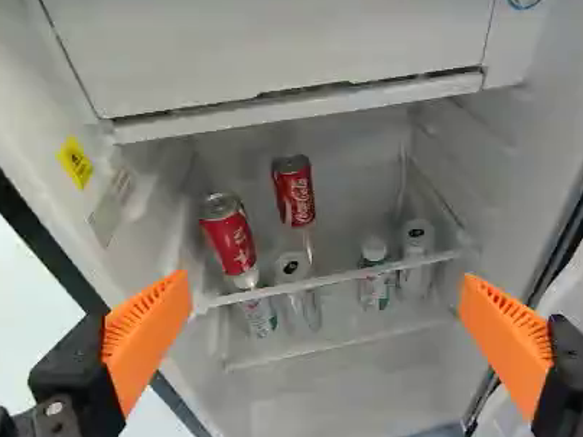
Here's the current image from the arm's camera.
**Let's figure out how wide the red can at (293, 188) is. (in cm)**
5.3cm.

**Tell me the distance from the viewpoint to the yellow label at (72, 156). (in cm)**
24.9cm.

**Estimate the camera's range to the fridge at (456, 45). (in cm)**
29.6cm.

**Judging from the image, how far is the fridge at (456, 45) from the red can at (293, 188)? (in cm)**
28.0cm.

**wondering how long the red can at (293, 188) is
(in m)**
0.109m.

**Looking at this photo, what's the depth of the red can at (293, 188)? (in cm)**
49.4cm.

